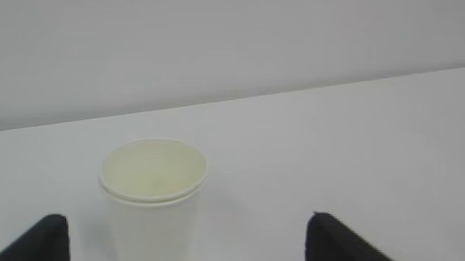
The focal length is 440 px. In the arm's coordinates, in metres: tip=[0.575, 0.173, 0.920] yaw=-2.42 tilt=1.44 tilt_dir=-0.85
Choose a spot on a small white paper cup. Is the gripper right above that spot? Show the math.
Small white paper cup: pixel (154, 208)
Where the gripper would land: below the picture
Error right in the picture ≈ -0.013 m
Error up in the picture ≈ 0.120 m
Picture right, in the arm's axes = (cos(yaw), sin(yaw)) = (cos(-2.42), sin(-2.42)) = (-0.751, -0.661)
Picture up, in the arm's axes = (-sin(yaw), cos(yaw)) = (0.661, -0.751)
Move = error right * picture right + error up * picture up = -0.013 * (-0.751, -0.661) + 0.120 * (0.661, -0.751) = (0.089, -0.082) m
Target = tip + move = (0.575, 0.173) + (0.089, -0.082) = (0.664, 0.091) m
Distance to move = sqrt(0.089^2 + (-0.082)^2) = 0.121 m
Lined up (within 0.02 m)? 0.121 >= 0.02, so no
